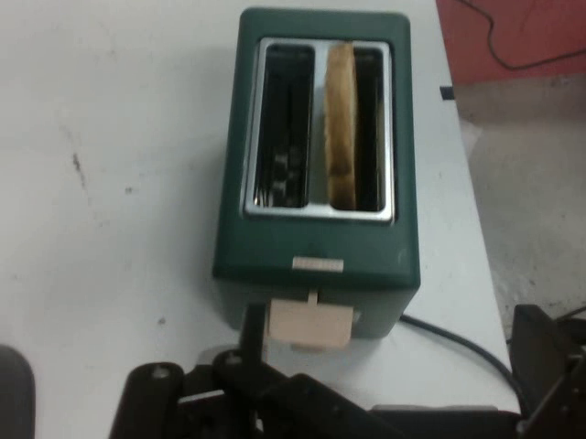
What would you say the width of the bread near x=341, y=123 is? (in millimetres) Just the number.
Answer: 18
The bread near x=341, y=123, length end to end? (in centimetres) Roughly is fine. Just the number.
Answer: 10
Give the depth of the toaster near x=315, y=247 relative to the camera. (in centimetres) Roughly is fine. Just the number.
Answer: 33
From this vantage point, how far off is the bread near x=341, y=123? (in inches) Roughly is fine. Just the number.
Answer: 12
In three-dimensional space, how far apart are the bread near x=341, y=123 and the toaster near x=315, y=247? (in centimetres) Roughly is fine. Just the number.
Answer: 8
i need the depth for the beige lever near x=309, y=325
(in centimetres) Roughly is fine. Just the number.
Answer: 33
